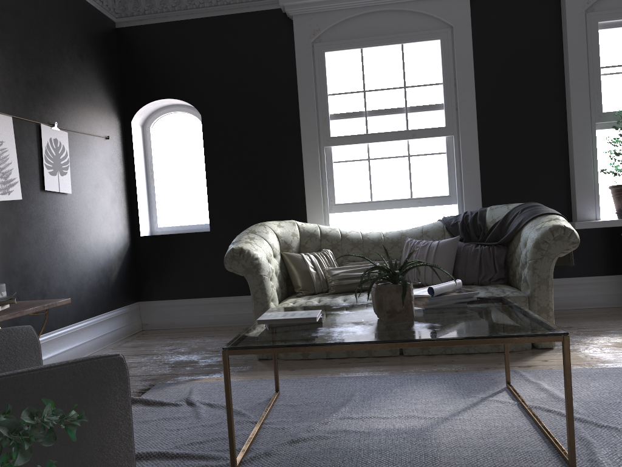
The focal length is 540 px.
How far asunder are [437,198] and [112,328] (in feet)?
12.0

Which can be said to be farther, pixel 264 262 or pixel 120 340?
pixel 120 340

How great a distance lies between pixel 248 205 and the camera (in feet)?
19.8

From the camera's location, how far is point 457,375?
358cm

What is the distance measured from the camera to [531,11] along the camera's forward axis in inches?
220

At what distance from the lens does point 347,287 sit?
472 cm

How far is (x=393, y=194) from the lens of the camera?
5818 millimetres

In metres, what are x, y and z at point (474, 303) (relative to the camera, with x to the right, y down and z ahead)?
(0.92, 0.33, 3.03)

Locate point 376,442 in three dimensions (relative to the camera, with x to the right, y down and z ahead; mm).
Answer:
(315, 954, 2596)

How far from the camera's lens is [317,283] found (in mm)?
4807

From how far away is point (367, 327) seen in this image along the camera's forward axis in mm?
2572

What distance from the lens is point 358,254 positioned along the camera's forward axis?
205 inches

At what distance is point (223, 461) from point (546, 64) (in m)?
5.10

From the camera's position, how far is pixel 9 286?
4.09 m

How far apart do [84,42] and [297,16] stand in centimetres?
220

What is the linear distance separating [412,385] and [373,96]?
338 centimetres

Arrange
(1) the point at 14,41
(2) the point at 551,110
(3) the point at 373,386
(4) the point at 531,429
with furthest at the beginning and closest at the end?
(2) the point at 551,110, (1) the point at 14,41, (3) the point at 373,386, (4) the point at 531,429

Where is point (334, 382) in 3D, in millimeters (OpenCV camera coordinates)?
(161, 928, 3613)

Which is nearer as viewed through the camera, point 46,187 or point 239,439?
point 239,439

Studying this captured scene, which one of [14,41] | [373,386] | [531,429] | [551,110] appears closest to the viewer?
[531,429]

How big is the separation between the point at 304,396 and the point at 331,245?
2.09m

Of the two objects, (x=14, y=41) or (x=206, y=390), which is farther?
(x=14, y=41)

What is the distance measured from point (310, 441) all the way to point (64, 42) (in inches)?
173
